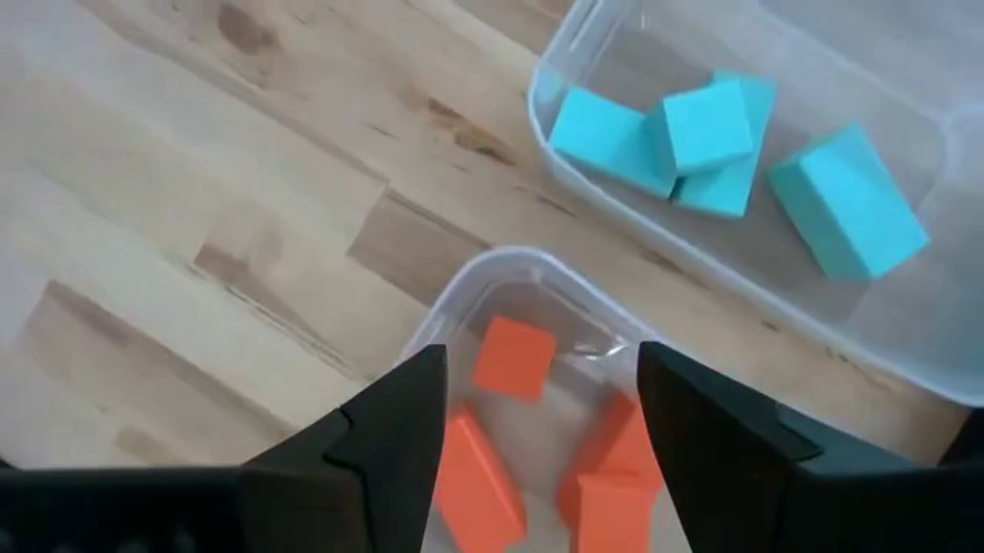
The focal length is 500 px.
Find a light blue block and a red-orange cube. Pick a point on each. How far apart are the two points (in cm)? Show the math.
Light blue block: at (600, 137), depth ≈ 22.4 cm
Red-orange cube: at (517, 351), depth ≈ 21.1 cm
Difference across the image ≈ 10.1 cm
Depth difference = 22.4 - 21.1 = 1.3 cm
Distance = sqrt(difference across the image^2 + depth difference^2) = sqrt(10.1^2 + 1.3^2) = 10.2 cm
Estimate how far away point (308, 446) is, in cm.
6.3
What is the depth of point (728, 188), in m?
0.222
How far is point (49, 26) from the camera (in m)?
0.244
